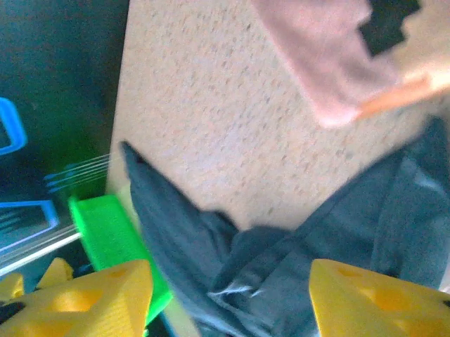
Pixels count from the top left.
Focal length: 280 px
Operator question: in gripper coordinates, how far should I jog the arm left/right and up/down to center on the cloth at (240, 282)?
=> Right by 11 mm and down by 126 mm.
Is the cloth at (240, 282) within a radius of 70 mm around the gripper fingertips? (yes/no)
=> No.
